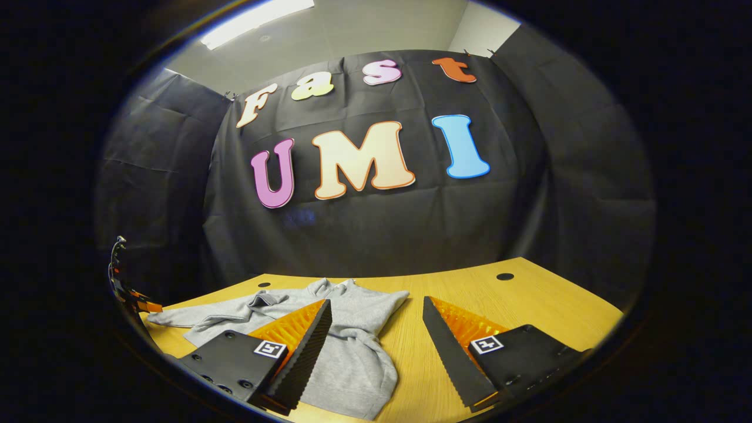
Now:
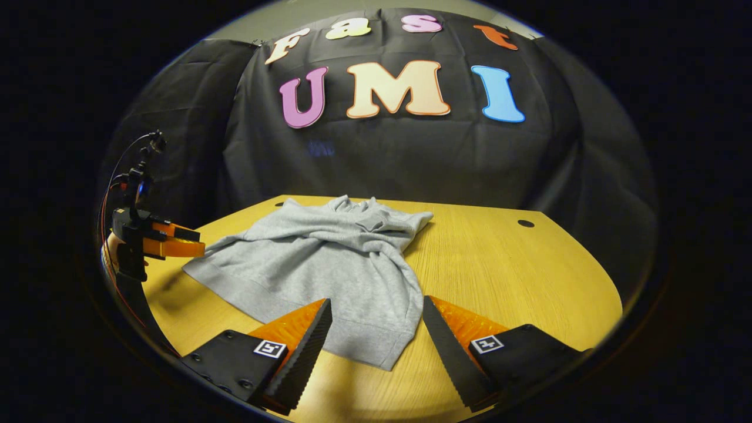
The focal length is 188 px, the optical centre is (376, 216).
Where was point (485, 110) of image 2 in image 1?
[449, 170]
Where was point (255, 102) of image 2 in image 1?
[231, 175]
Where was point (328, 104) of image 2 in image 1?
[297, 182]
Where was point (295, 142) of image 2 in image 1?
[270, 222]
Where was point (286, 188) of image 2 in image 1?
[268, 267]
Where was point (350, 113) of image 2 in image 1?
[318, 194]
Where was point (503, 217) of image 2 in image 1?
[481, 275]
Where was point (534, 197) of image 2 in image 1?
[511, 248]
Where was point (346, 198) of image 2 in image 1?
[325, 281]
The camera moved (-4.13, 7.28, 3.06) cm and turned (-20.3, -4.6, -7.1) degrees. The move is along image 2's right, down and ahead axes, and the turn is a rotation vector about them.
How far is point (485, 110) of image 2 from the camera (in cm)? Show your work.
Match in image 1: (449, 170)
Lens distortion: too large to triangulate
Estimated depth ≈ 48.0 cm
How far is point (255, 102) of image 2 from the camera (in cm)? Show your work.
Match in image 1: (231, 175)
Lens distortion: too large to triangulate
Estimated depth ≈ 67.4 cm
